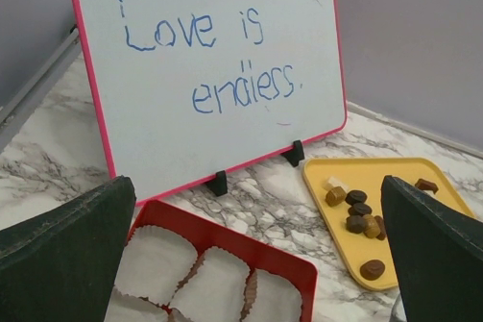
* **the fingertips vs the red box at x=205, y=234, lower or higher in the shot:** higher
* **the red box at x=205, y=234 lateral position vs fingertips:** left: 69mm
